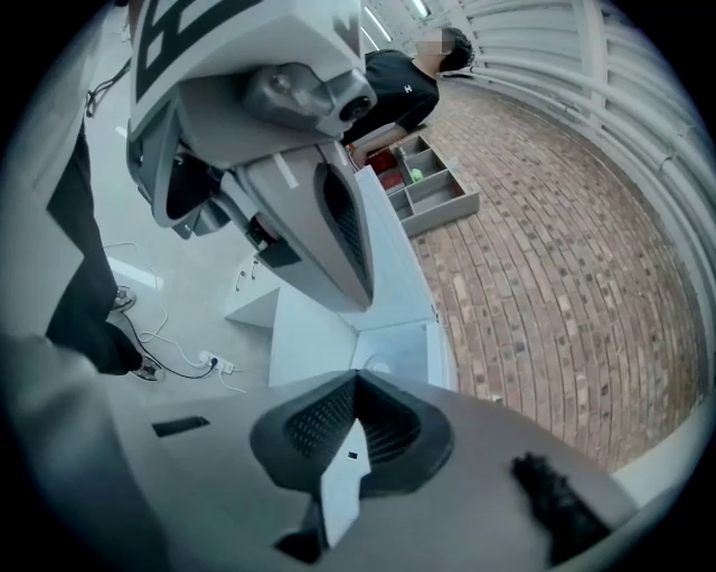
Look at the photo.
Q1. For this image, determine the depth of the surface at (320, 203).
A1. The camera is 8.3 centimeters from the surface at (320, 203).

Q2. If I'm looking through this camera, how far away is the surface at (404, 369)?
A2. About 58.6 centimeters from the camera.

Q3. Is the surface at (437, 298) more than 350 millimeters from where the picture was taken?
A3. yes

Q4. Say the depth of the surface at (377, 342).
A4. Maybe 49.9 centimeters.

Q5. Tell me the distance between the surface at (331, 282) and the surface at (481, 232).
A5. I'd say 88.3 centimeters.

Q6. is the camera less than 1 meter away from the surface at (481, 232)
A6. yes

